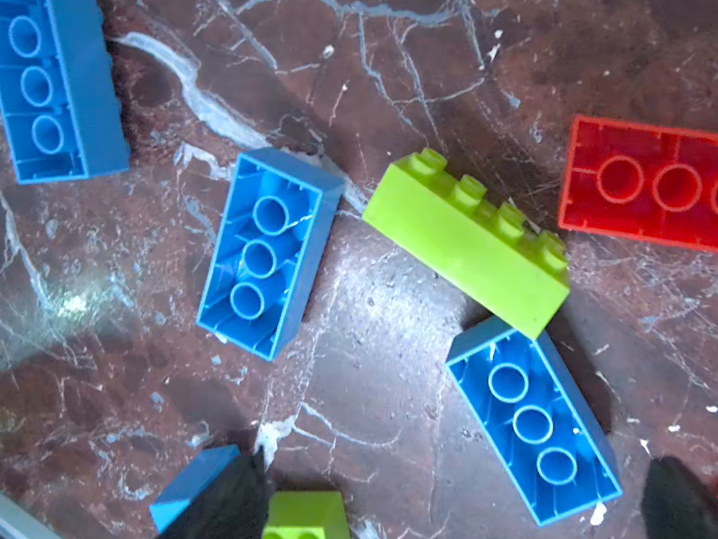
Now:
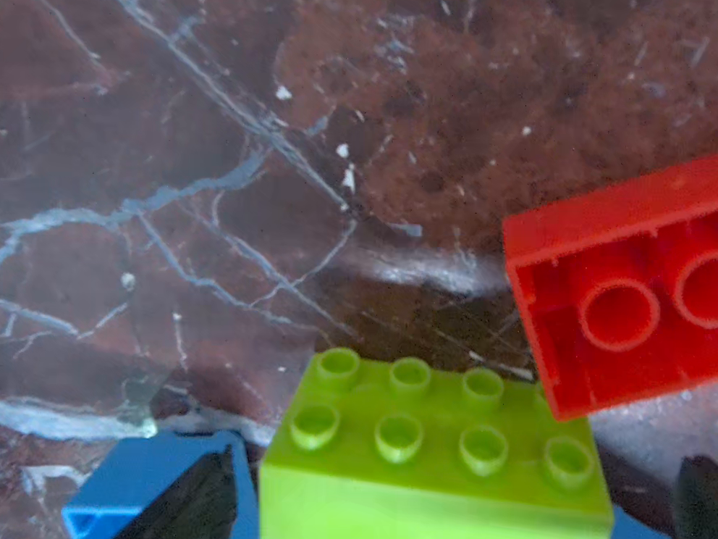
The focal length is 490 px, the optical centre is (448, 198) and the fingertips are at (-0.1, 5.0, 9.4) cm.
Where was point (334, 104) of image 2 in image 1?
[507, 5]
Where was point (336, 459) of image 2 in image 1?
[431, 185]
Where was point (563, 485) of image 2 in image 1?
[549, 265]
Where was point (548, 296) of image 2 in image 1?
[588, 148]
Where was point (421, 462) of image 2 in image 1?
[478, 211]
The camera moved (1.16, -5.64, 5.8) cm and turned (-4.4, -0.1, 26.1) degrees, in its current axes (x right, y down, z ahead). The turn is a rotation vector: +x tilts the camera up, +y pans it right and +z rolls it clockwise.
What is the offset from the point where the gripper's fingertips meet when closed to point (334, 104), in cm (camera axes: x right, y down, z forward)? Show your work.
Match in image 1: (507, 5)
Lens distortion: small, but non-square pixels can throw off triangulation
Estimated depth ≈ 9.8 cm
Right of the camera ≈ -2.3 cm
Down from the camera ≈ -1.7 cm
Offset = (right, down, depth) − fingertips = (-2.3, -1.7, 9.8) − (-0.1, 5.0, 9.4) = (-2.2, -6.7, 0.4) cm
Would closing now pinch that exact spot? no
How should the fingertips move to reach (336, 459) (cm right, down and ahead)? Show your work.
Match in image 1: (431, 185)
Lens distortion: small
With the camera's turn undone = (431, 185) rotated by (4.4, 0.1, -26.1) degrees = (419, 157)
Parallax in y = 157 − 459 = -302 px
Pixels from centre = 157 − 198 = -41 px
Depth = (focal length × move down − pixels from centre × move ahead) / parallax = (490 × (-5.64) − (-41) × 5.8) / (-302) = (-2763.6 − (-237.8)) / (-302) = -2525.8 / (-302) = 8.4 cm
Right of the camera ≈ -1.9 cm
Down from the camera ≈ 4.2 cm
Offset = (right, down, depth) − fingertips = (-1.9, 4.2, 8.4) − (-0.1, 5.0, 9.4) = (-1.8, -0.8, -1.0) cm
Would closing now pinch that exact spot? maybe
